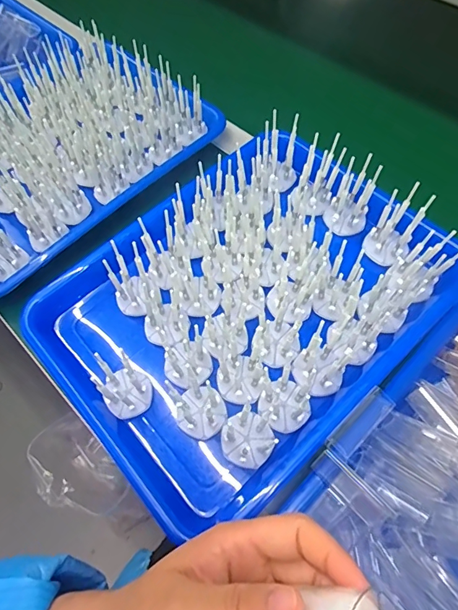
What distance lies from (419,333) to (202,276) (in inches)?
7.25

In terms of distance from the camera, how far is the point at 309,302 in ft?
1.230

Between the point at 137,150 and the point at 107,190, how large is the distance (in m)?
0.055

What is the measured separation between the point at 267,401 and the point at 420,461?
0.113m

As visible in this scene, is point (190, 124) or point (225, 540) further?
point (190, 124)

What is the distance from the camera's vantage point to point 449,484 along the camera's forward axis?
31.1 centimetres

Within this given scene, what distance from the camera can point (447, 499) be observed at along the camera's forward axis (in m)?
0.308

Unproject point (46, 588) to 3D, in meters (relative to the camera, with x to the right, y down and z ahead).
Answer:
(-0.112, 0.172, 0.261)

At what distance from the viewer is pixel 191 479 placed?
322mm

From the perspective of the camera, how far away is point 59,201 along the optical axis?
0.418 meters

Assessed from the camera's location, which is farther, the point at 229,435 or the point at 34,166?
the point at 34,166

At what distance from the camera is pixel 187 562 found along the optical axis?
0.218 meters

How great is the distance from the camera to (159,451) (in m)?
0.333

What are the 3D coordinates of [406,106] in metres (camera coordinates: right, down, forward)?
(0.522, -0.595, 1.274)

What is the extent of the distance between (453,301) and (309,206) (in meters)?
0.150

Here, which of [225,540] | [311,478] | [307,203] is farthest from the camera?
[307,203]

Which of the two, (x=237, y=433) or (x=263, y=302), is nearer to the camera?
(x=237, y=433)

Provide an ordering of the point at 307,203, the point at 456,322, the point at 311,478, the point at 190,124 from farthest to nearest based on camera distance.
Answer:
the point at 190,124
the point at 307,203
the point at 456,322
the point at 311,478

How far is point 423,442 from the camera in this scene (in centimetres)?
32.2

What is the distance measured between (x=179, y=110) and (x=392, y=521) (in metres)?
0.423

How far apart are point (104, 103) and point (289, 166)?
0.238m

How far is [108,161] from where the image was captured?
43.0cm

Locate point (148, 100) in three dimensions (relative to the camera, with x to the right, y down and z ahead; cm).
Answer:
(-9.5, -24.2, 48.1)
